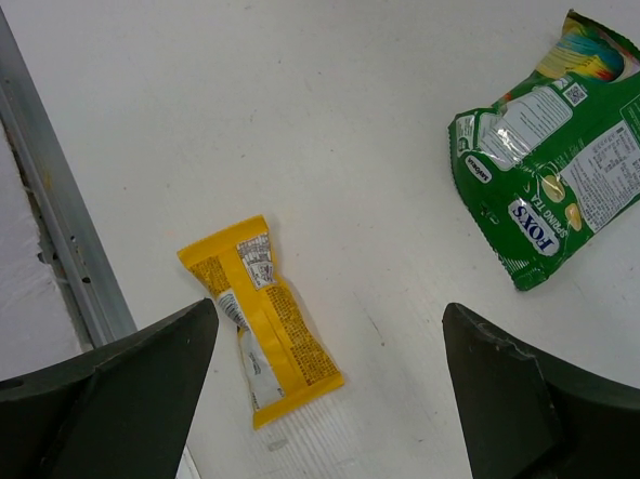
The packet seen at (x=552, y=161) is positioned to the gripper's right.
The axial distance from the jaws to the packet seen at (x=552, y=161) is 14 cm.
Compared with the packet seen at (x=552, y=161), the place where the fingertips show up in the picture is lower.
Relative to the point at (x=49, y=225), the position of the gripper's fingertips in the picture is lower.
